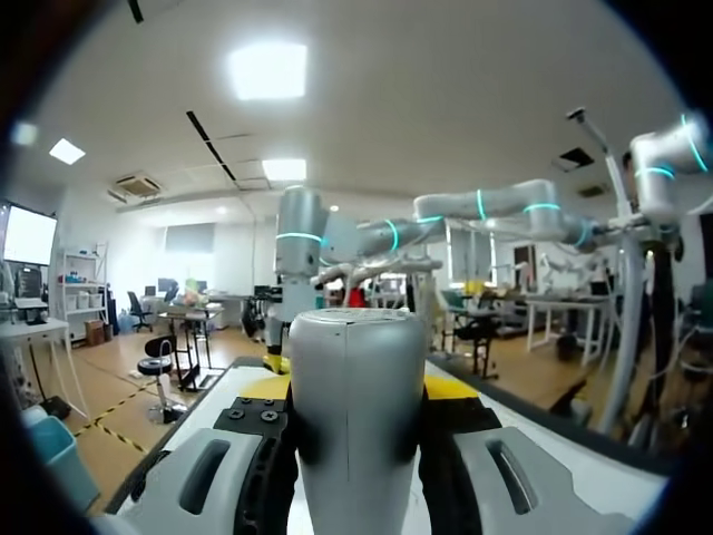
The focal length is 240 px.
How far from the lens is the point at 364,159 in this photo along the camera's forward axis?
115.12 inches

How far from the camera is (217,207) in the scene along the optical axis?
382.3 cm

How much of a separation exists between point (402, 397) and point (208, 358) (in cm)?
290.6

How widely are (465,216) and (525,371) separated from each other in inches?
92.74

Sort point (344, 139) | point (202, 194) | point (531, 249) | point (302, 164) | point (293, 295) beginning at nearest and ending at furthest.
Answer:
point (293, 295) → point (344, 139) → point (302, 164) → point (202, 194) → point (531, 249)

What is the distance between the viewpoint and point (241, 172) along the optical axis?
290.6 centimetres

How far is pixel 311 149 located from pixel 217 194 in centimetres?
207.5

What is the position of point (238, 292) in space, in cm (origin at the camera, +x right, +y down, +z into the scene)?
(-245.8, 33.6, 426.0)

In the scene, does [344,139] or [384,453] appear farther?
[344,139]

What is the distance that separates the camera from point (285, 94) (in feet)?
4.906

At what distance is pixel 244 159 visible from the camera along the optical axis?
2598mm

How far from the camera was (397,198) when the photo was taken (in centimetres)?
424.4

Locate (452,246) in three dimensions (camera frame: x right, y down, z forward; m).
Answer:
(1.932, -0.616, 4.754)

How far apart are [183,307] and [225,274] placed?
2.810 m

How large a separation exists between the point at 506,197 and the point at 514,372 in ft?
7.595

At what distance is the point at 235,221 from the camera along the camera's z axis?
4315 mm

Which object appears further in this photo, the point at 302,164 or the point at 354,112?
the point at 302,164

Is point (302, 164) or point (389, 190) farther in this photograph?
point (389, 190)

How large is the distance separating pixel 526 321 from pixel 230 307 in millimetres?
5923

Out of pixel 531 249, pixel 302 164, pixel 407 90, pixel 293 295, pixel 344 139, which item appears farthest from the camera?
pixel 531 249

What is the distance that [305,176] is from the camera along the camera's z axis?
132.08 inches

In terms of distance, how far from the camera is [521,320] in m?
3.809

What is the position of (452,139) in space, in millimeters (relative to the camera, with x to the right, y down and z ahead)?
(1062, -1592, 2289)
